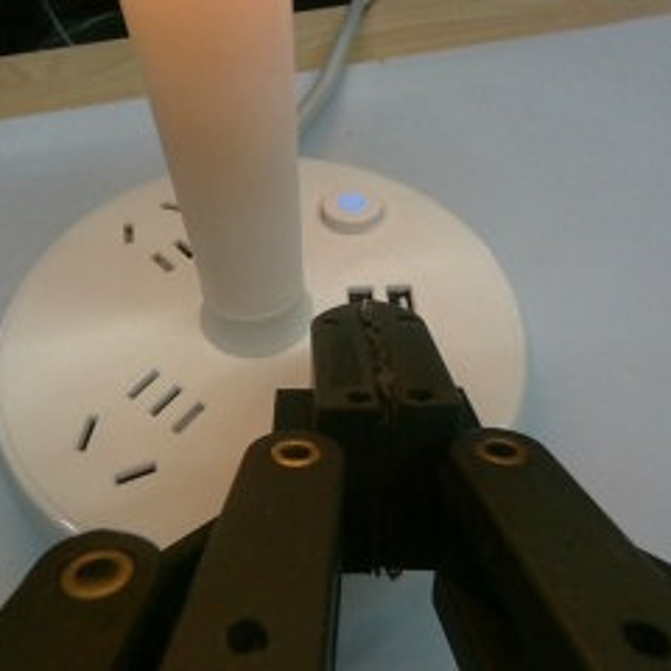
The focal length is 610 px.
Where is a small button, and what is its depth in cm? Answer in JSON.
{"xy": [350, 205], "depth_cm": 15.1}
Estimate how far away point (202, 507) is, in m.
0.11
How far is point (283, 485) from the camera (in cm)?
6.8
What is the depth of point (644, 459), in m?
0.14
